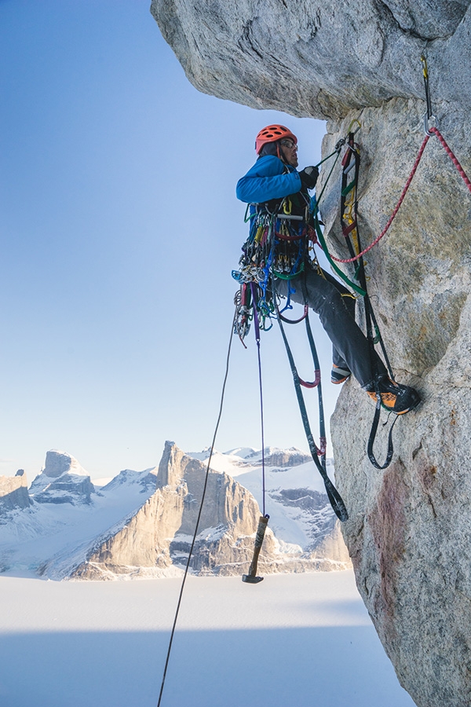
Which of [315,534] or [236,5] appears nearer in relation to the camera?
[236,5]

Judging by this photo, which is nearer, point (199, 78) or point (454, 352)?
point (454, 352)

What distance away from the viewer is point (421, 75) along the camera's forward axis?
2408 mm

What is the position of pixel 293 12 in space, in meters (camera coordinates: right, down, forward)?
(0.40, -2.35, 2.87)

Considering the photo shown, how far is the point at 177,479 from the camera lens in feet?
223

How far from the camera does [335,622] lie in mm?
34594

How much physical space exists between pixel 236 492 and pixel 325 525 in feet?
54.3

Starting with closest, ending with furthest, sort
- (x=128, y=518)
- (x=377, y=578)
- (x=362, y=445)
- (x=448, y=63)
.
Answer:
(x=448, y=63)
(x=377, y=578)
(x=362, y=445)
(x=128, y=518)

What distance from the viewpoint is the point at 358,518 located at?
3627 mm

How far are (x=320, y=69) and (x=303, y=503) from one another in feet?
257

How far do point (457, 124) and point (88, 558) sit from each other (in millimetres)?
61301

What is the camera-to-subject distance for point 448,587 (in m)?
2.37

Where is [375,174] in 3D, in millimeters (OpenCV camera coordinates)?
(994, -1266, 2943)

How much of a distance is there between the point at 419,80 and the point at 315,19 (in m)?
0.89

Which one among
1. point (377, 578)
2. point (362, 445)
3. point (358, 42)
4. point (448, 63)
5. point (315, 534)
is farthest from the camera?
point (315, 534)

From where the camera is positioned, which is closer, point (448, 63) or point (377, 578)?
point (448, 63)

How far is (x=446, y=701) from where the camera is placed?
2.40 meters

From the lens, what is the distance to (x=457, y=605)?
2309 mm

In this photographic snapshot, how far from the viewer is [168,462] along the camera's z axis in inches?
2702

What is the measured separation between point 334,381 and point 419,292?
5.21 feet

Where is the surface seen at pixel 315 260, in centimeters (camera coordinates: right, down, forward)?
(63, -73, 328)

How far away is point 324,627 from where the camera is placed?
3312 centimetres

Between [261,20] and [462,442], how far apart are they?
10.8 ft
